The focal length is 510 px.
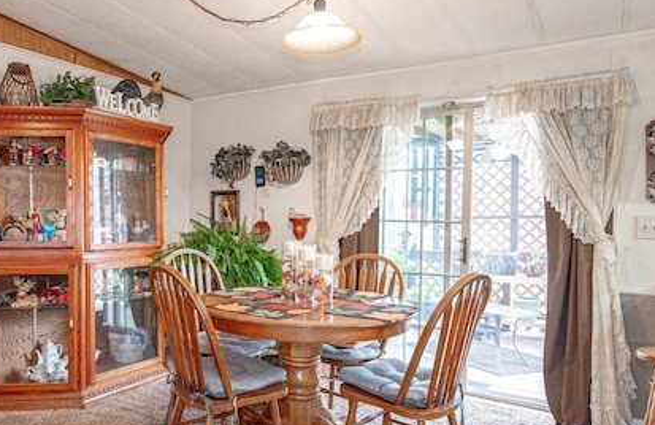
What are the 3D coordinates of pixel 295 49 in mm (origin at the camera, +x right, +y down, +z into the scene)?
(-145, -691, 2247)

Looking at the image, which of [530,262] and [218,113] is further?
[530,262]

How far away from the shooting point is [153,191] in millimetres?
3626

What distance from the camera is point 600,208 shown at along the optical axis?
3122 millimetres

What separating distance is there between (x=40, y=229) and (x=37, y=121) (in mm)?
671

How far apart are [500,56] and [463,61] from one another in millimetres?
218

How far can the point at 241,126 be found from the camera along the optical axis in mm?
4351

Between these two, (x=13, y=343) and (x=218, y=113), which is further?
(x=218, y=113)

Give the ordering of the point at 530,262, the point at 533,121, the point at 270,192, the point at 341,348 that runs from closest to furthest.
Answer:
the point at 341,348, the point at 533,121, the point at 270,192, the point at 530,262

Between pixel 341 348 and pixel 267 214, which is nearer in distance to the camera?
pixel 341 348

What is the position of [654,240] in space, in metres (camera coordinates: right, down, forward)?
(1.77, 0.16, 3.10)

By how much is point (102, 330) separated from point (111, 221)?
0.75 m

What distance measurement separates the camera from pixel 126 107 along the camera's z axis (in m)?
3.47

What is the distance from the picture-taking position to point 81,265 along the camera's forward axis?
3030mm

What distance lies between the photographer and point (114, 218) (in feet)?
11.2

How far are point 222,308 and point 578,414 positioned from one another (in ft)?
7.04

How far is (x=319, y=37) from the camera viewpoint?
7.20 feet

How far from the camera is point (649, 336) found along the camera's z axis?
3.09 metres

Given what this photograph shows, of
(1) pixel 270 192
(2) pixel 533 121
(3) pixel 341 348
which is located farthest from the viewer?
(1) pixel 270 192

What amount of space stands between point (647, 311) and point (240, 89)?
10.5ft

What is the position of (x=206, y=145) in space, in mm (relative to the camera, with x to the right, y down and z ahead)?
(-1081, -598, 4520)

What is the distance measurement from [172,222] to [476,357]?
300 cm

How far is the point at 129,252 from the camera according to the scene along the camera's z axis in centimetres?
338
